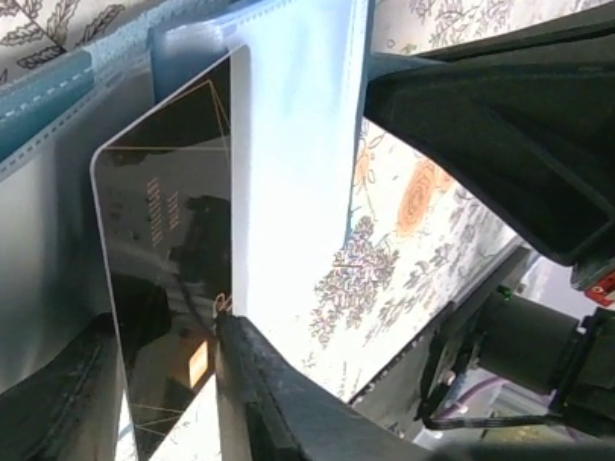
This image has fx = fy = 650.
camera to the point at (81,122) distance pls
approx. 111 mm
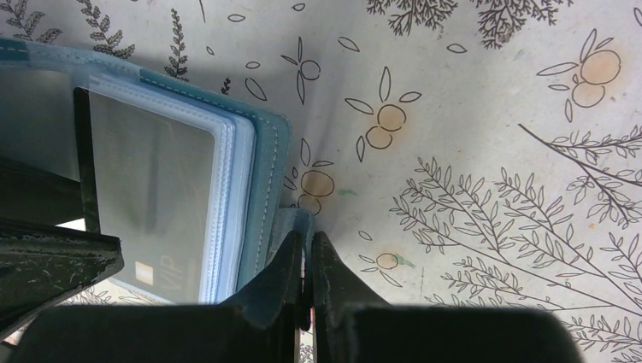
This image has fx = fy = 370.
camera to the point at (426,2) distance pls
approx. 111 mm
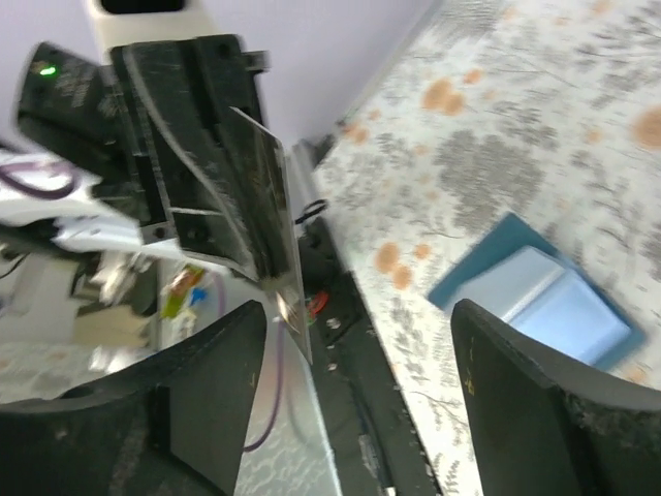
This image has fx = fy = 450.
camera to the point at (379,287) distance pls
approx. 539 mm
